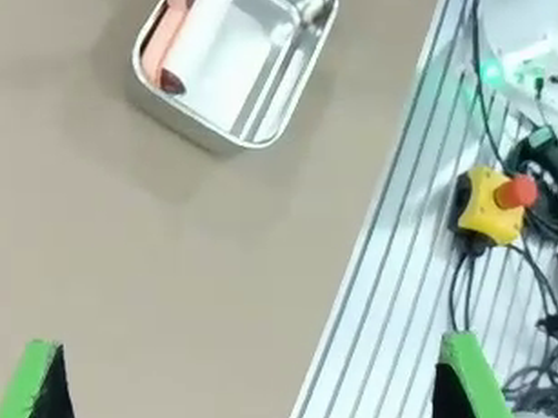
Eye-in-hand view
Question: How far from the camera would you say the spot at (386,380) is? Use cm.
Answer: 72.5 centimetres.

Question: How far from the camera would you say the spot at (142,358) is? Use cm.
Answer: 46.2 centimetres.

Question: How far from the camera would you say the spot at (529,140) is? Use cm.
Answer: 87.4 centimetres.

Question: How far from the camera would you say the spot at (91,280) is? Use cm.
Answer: 45.6 centimetres.

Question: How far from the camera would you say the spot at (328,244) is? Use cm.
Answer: 55.2 centimetres.

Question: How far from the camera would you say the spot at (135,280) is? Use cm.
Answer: 47.1 centimetres.

